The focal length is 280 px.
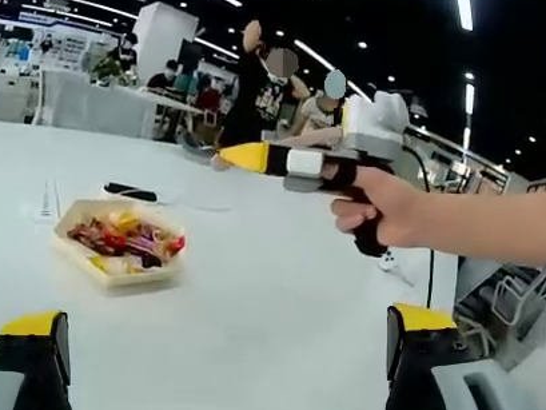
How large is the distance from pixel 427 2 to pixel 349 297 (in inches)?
140.81

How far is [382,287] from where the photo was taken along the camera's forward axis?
24.65 inches

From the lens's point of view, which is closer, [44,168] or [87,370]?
[87,370]

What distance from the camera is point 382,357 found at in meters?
0.388

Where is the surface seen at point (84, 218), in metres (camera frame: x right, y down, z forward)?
(-0.304, 0.028, 0.388)

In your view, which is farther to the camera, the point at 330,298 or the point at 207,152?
the point at 207,152

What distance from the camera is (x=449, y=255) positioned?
1.189m

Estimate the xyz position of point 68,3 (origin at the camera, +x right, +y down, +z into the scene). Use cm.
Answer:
(-420.5, -434.0, 369.6)

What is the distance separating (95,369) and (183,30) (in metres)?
5.896

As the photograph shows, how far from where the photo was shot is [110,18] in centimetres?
438.2

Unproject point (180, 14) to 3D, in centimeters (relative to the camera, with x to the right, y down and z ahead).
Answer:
(-168.6, -377.9, 445.2)

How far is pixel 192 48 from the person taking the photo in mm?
3379

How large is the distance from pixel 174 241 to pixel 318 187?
0.861 feet

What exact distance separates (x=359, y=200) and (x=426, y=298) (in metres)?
0.559

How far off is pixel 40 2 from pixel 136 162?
656.4 cm

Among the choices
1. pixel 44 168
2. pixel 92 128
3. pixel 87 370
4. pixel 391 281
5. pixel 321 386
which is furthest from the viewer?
pixel 92 128

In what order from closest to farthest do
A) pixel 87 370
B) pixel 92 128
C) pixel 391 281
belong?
pixel 87 370 < pixel 391 281 < pixel 92 128

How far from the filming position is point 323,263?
63.5cm

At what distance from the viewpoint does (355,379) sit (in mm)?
328

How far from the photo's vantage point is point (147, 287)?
345mm

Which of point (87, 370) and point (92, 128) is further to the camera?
point (92, 128)

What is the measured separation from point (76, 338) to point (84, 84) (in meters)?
1.018

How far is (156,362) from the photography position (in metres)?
0.246
